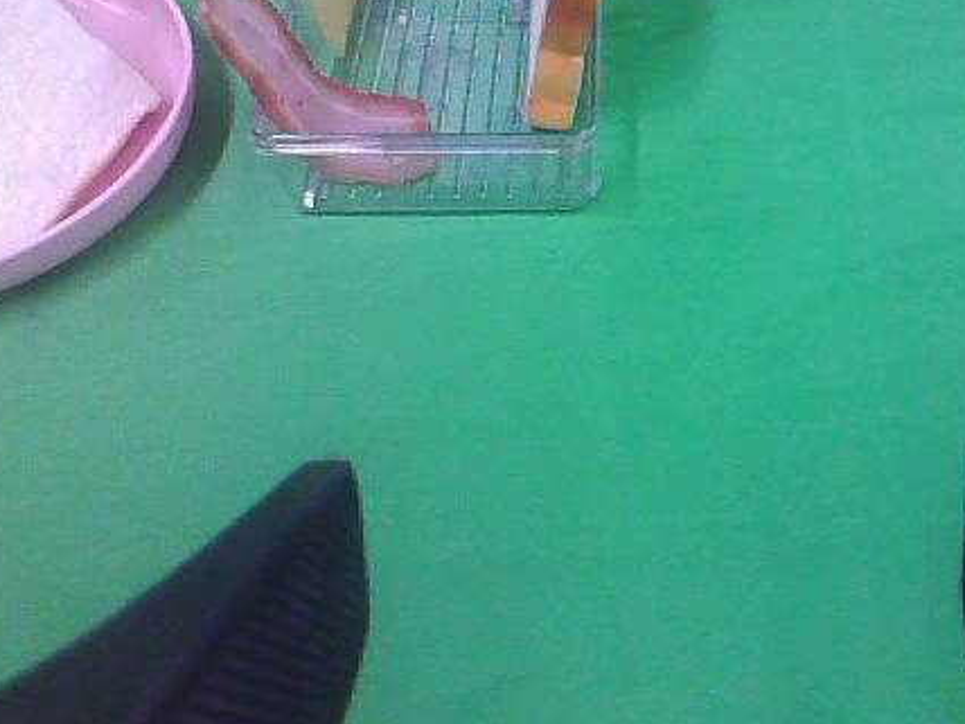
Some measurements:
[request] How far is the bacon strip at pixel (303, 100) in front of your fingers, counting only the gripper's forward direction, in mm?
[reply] 339 mm
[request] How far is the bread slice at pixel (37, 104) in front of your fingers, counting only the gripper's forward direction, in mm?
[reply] 357 mm
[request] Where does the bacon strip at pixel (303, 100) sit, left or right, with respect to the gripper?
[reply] left
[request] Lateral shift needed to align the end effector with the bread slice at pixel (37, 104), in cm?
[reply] 24.4 cm to the left
